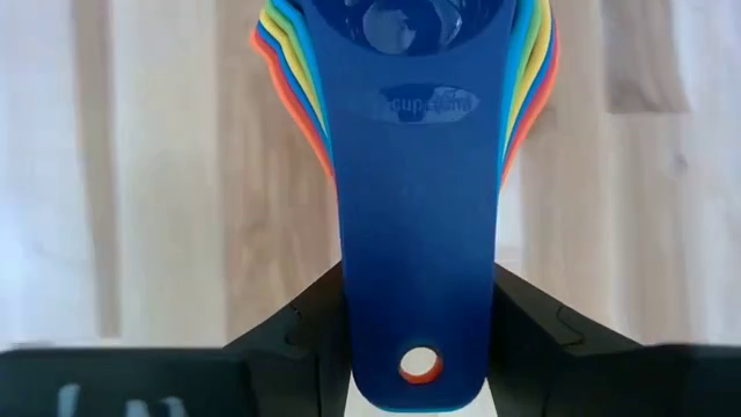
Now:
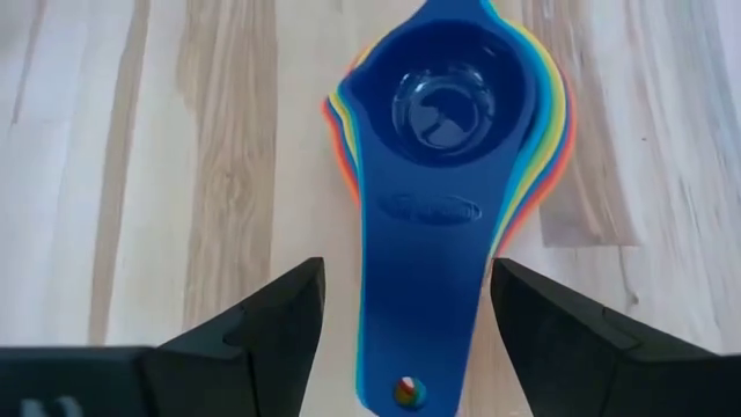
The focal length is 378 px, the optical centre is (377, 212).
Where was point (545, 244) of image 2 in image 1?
[609, 110]
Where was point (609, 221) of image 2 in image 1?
[666, 89]
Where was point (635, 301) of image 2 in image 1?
[683, 165]
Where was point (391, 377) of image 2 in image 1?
moved
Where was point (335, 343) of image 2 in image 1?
hidden
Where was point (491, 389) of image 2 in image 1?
[558, 252]
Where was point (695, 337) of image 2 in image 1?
[728, 194]
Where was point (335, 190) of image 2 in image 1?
hidden
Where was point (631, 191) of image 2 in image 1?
[686, 60]
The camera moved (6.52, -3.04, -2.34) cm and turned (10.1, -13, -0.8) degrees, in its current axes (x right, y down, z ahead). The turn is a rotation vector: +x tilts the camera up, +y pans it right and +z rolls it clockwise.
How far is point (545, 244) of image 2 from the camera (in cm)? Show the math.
Match in image 1: (609, 110)
Lens distortion: small
Corrected for the turn = (609, 110) rotated by (-10.1, 13, 0.8) degrees = (739, 171)
Disparity in x = 739 − 545 = 194 px
Pixels from centre = 739 − 377 = 362 px
Depth = (focal length × move right − pixels from centre × move ahead) ÷ disparity = (378 × 6.52 − 362 × (-2.34)) ÷ 194 = (2464.56 − (-847.08)) ÷ 194 = 3311.64 ÷ 194 = 17.1 cm
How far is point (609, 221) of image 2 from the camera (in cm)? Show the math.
Match in image 1: (666, 89)
Lens distortion: small
Corrected for the turn = (666, 89) rotated by (-10.1, 13, 0.8) degrees = (816, 145)
Disparity in x = 816 − 609 = 207 px
Pixels from centre = 816 − 377 = 439 px
Depth = (focal length × move right − pixels from centre × move ahead) ÷ disparity = (378 × 6.52 − 439 × (-2.34)) ÷ 207 = (2464.56 − (-1027.26)) ÷ 207 = 3491.82 ÷ 207 = 16.9 cm
